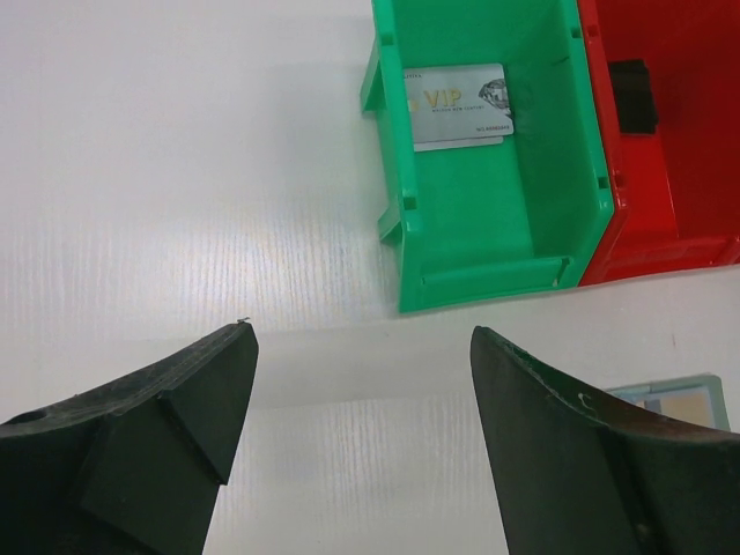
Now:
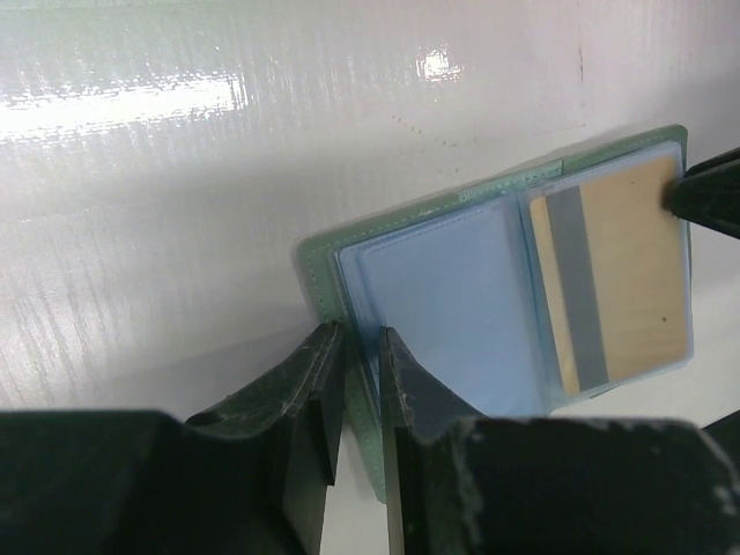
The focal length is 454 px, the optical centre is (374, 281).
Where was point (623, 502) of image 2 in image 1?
on the gripper
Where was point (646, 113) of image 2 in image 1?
[709, 361]
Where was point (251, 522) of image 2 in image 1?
on the gripper
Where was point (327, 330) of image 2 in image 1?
on the gripper
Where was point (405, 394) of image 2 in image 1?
on the gripper
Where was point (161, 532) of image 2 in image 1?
on the gripper
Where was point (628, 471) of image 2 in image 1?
on the gripper
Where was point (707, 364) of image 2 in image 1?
out of view
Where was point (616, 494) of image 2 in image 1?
on the gripper
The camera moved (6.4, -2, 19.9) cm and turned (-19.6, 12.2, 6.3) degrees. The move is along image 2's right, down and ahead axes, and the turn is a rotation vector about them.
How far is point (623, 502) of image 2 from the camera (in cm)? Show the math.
Match in image 1: it moves with the camera, so can't triangulate
Estimated depth ~ 3.0 cm
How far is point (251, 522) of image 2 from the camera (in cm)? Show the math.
Match in image 1: it moves with the camera, so can't triangulate
Estimated depth ~ 5.7 cm
